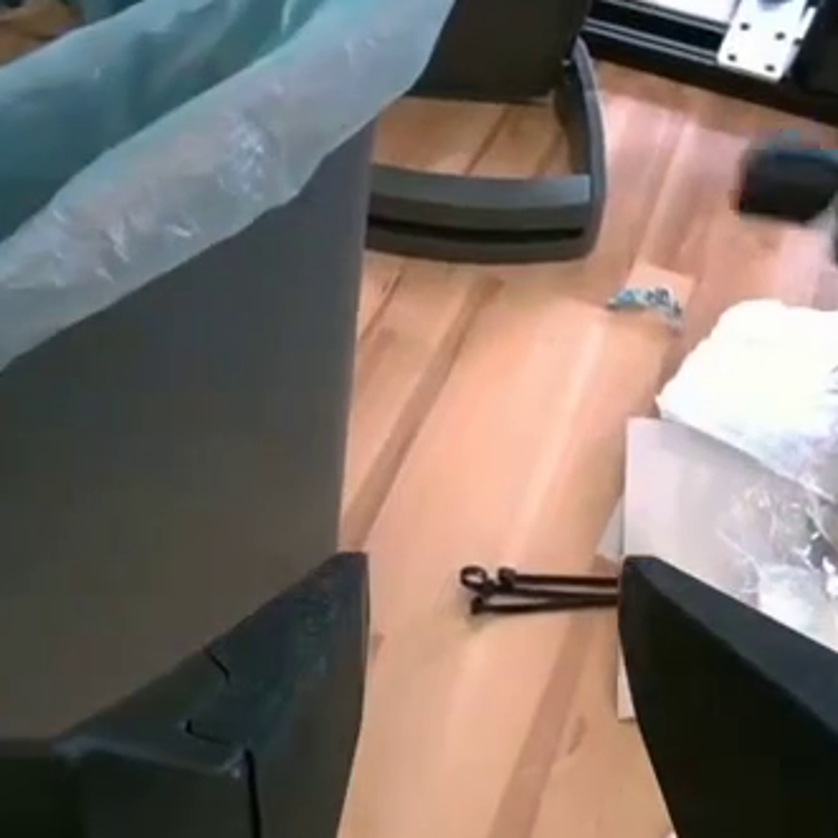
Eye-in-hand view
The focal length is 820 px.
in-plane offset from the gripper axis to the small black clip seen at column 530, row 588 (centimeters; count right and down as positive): 3.8, 13.1
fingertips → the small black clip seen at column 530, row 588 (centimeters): 27.1
